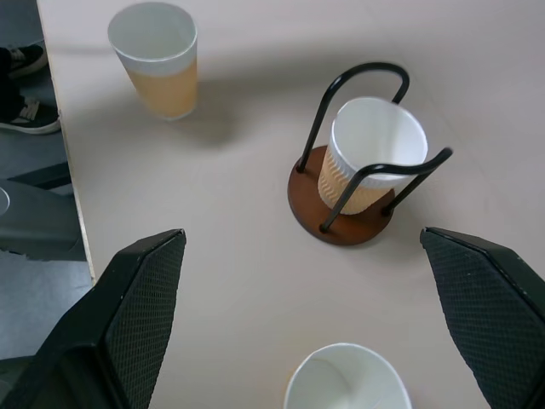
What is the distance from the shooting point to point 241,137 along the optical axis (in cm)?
34.5

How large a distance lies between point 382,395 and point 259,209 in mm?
178

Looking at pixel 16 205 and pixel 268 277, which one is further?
pixel 16 205

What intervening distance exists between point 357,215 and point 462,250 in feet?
0.765

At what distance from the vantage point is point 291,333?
0.903 feet

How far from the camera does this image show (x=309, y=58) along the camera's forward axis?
39.7 centimetres

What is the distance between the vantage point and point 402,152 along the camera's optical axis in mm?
253

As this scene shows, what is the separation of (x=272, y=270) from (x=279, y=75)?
22.3cm

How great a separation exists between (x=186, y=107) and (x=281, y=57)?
5.27 inches

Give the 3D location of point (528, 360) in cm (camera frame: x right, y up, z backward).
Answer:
(4.8, -2.9, -6.1)

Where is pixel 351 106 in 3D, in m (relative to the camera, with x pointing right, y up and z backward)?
(0.061, 0.071, -0.245)

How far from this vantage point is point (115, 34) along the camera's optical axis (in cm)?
27.9

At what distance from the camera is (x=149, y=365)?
0.074 m

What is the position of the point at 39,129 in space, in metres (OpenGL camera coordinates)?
(-0.772, 0.251, -1.124)

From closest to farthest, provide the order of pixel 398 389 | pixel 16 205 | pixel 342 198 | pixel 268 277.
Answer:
pixel 398 389
pixel 342 198
pixel 268 277
pixel 16 205

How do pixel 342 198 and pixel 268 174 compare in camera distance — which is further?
pixel 268 174

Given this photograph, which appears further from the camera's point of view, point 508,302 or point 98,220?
point 98,220

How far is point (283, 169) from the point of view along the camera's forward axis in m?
0.336

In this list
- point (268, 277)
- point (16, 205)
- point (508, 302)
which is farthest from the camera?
point (16, 205)

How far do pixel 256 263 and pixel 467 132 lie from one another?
0.283 m

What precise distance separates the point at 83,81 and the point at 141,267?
0.357 meters

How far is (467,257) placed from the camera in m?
0.080

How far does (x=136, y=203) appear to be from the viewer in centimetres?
30.7
